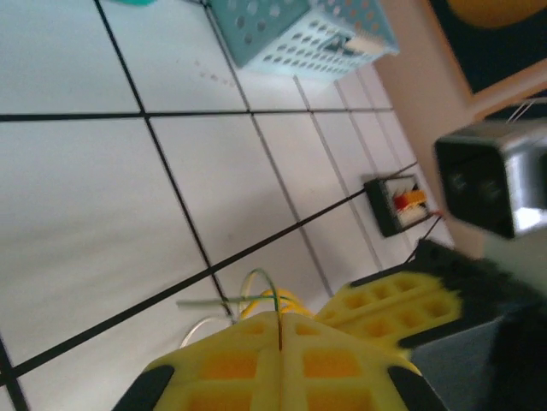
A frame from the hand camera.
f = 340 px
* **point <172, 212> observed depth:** 191 millimetres
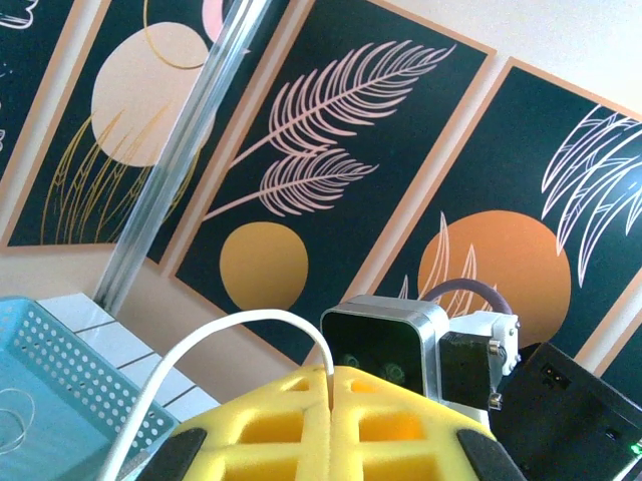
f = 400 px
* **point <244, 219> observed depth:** 743 millimetres
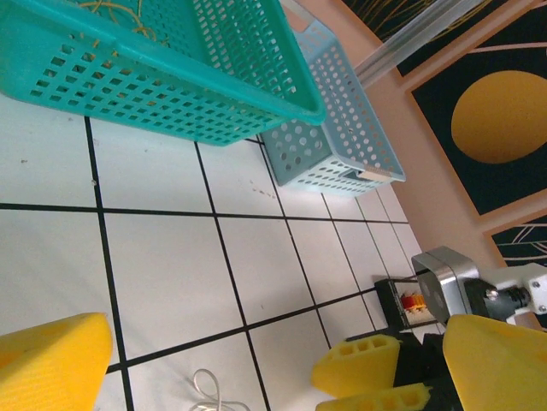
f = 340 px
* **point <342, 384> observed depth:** 230 millimetres
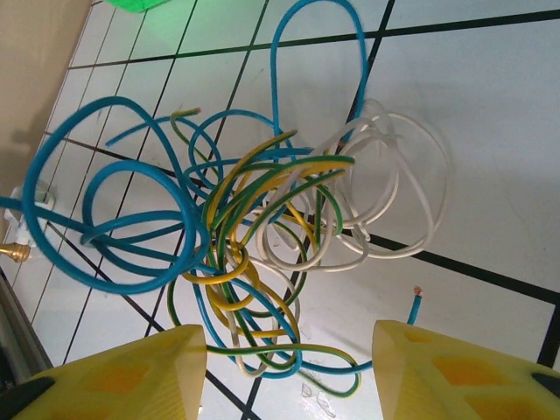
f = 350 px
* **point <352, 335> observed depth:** 146 millimetres
